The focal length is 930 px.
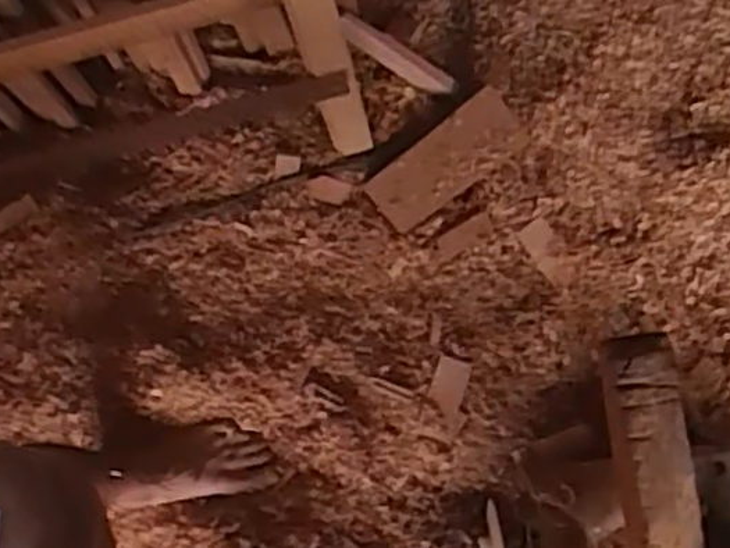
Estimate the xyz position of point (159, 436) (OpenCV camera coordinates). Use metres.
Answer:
(-0.273, 0.215, 1.239)

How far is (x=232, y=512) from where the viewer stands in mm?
1223

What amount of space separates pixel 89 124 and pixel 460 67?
53.7cm

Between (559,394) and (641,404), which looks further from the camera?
(559,394)

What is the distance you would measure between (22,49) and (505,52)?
0.647 meters

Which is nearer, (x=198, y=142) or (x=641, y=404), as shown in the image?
(x=641, y=404)

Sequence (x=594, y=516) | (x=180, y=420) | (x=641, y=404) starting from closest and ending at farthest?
1. (x=641, y=404)
2. (x=594, y=516)
3. (x=180, y=420)

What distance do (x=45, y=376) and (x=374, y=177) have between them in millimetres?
515

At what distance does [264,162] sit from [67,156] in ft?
0.901

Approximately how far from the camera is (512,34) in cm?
133.5

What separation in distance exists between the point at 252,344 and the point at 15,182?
0.388 metres

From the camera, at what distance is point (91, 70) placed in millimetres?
1310

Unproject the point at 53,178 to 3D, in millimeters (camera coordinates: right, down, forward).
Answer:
(-425, -130, 1278)

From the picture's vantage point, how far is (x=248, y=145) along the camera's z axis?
51.41 inches

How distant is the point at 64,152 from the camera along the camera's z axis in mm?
1297

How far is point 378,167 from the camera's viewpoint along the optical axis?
128.3 centimetres

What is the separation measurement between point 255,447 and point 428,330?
28.5 cm

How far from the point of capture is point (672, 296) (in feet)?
4.206

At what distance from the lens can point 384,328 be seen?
129.7 centimetres

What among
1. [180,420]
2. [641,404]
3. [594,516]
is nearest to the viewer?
[641,404]

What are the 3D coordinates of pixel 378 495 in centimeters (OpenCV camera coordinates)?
(1.9, 30.4, 127.3)

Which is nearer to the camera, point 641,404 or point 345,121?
point 641,404

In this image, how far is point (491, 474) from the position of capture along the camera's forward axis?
1.280 meters
